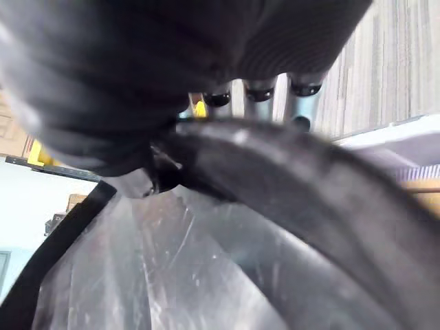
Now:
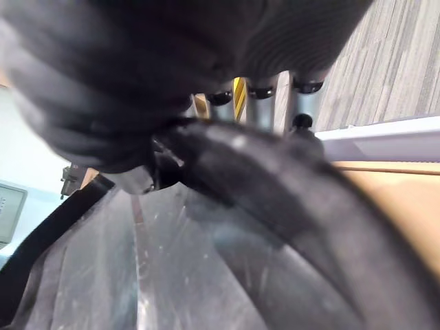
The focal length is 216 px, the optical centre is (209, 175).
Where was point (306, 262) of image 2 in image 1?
moved
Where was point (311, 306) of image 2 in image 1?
moved
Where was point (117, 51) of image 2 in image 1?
on the gripper
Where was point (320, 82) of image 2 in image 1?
on the gripper
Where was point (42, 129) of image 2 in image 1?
on the gripper
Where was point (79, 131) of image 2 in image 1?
on the gripper
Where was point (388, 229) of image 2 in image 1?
on the gripper
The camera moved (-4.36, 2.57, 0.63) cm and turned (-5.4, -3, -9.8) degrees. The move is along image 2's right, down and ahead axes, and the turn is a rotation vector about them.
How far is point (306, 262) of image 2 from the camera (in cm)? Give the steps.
Match in image 1: it moved, so can't triangulate
Depth by eye ≈ 7.7 cm
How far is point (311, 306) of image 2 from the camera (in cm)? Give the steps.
Match in image 1: it moved, so can't triangulate
Depth by eye ≈ 6.8 cm
